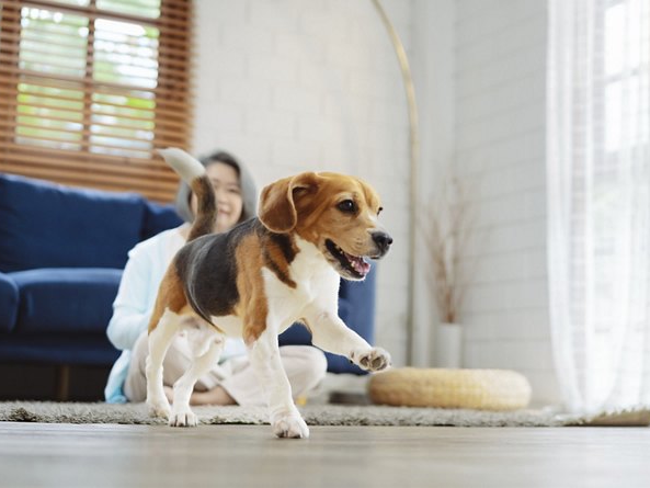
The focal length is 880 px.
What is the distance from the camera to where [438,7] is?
15.4 ft

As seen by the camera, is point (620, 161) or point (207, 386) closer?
point (207, 386)

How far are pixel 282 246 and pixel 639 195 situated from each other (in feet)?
7.68

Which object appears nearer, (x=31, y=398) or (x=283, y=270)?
(x=283, y=270)

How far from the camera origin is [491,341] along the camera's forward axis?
4.24 metres

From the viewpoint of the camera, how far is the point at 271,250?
128cm

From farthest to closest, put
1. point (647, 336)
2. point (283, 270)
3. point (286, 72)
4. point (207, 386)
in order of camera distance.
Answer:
1. point (286, 72)
2. point (647, 336)
3. point (207, 386)
4. point (283, 270)

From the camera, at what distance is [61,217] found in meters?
3.57

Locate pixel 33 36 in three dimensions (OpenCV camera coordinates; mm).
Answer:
(-1351, -960, 4091)

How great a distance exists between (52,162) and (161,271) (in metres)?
1.81

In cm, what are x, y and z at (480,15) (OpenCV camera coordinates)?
(80, -117, 454)

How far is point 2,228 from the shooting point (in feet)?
11.5

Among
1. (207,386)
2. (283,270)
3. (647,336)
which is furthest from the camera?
(647,336)

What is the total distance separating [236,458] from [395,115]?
394 centimetres

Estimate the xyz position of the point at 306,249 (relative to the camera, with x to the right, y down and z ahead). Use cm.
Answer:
(-3, 1, 128)

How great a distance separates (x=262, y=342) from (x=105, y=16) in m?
3.37

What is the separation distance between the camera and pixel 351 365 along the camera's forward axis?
319 centimetres

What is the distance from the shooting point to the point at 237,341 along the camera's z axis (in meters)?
2.62

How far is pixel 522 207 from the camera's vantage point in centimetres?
413

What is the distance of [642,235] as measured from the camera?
324cm

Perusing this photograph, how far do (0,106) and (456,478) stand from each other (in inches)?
144

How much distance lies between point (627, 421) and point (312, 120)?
2.73 m

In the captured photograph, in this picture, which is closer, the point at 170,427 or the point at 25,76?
the point at 170,427
